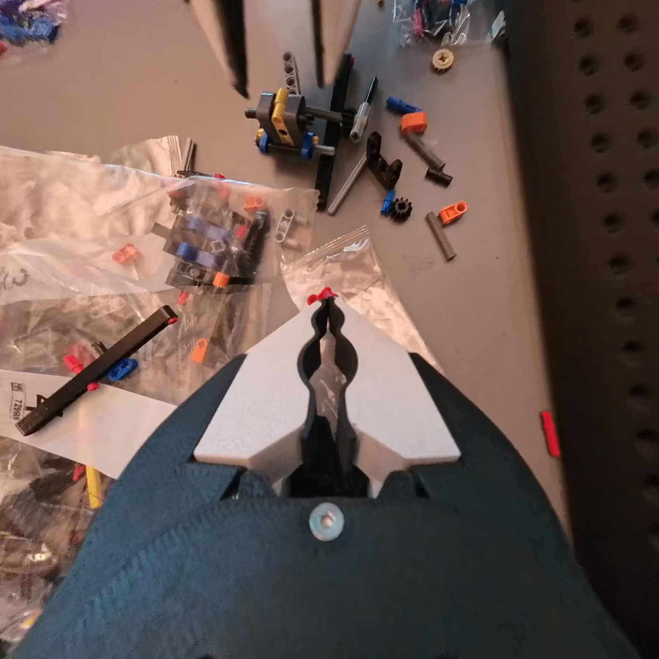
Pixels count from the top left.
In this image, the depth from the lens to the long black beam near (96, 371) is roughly 151 millimeters.
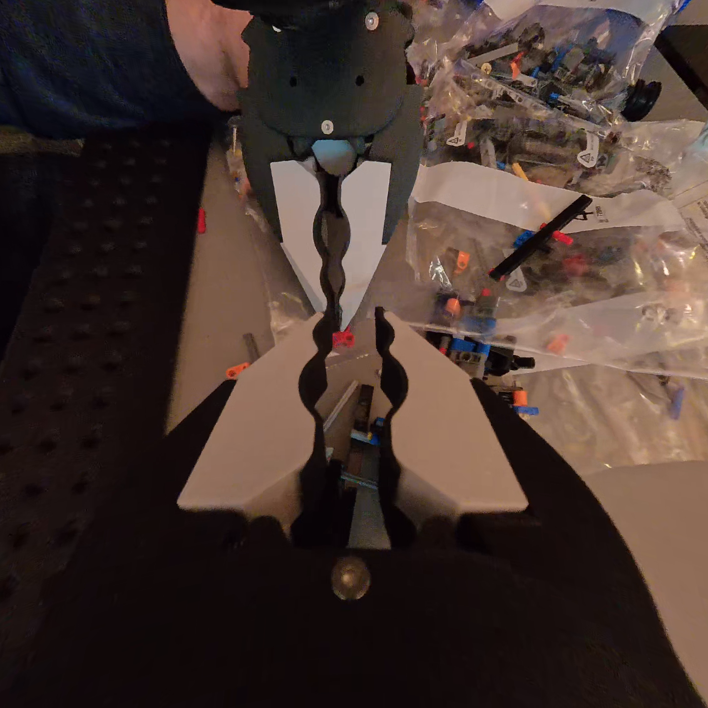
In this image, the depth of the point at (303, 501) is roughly 74 millimeters.
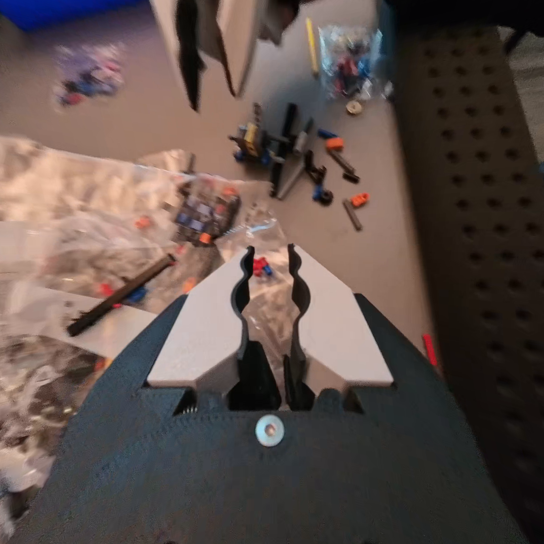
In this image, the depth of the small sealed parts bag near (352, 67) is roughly 236 millimeters.
